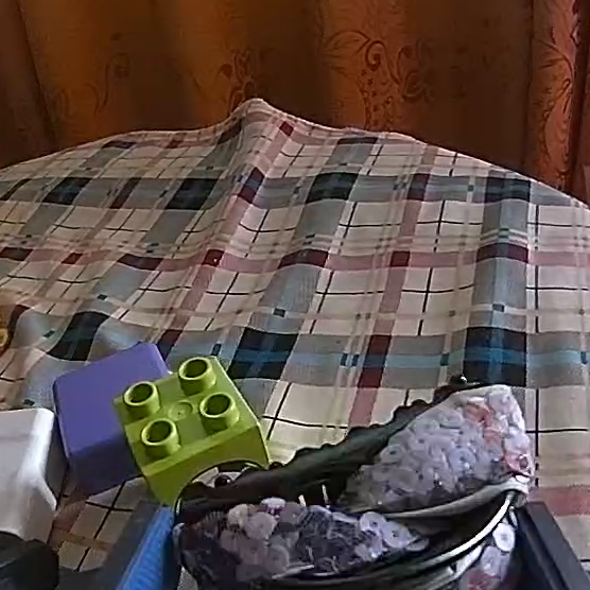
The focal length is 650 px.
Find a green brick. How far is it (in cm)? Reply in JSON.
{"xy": [192, 420], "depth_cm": 16.0}
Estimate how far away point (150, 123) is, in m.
0.645
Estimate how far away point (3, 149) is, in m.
0.683
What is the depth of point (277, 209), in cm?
29.8
